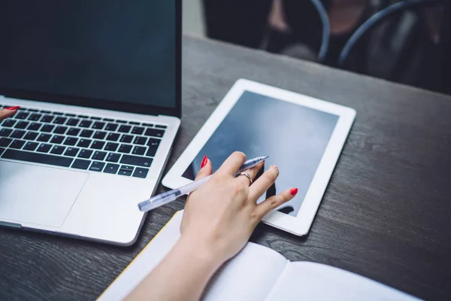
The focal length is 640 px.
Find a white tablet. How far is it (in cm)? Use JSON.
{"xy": [276, 138], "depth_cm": 79.8}
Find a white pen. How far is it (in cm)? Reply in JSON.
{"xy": [189, 188], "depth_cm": 71.0}
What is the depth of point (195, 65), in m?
0.946
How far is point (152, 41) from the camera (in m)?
0.745
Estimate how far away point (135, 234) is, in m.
0.679
